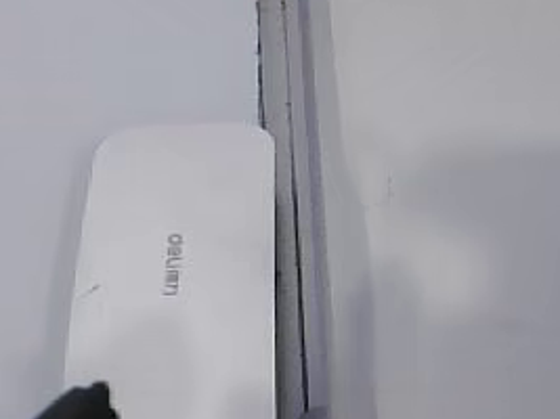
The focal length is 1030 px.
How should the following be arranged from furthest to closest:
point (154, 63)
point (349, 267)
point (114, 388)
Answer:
point (154, 63) > point (349, 267) > point (114, 388)

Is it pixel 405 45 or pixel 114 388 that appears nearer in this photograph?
pixel 114 388

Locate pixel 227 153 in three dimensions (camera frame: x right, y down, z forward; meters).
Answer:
(-0.018, -0.019, 0.355)

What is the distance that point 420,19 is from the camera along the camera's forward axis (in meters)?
0.447

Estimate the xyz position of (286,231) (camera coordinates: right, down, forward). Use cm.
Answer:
(0.2, 0.8, 37.6)

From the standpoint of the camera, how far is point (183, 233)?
33.2 centimetres

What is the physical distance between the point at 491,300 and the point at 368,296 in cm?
4.4

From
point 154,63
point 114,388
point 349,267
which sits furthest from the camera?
point 154,63

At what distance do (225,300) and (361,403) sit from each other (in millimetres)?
60

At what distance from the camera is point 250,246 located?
0.328 m

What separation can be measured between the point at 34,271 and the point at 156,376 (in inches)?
3.49

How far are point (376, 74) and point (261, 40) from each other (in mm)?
50

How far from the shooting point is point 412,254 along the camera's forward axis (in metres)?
0.372

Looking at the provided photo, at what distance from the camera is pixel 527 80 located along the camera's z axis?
1.384 feet

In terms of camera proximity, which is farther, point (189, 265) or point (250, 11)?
point (250, 11)

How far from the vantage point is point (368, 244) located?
1.232ft

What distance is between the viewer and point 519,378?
1.111 ft

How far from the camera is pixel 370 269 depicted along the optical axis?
0.369 metres

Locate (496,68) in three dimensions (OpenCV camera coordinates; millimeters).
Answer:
(91, -59, 427)

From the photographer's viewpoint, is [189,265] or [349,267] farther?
[349,267]

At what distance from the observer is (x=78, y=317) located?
0.317m

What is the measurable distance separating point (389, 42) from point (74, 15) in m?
0.135

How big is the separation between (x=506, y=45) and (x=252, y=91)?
0.366 feet
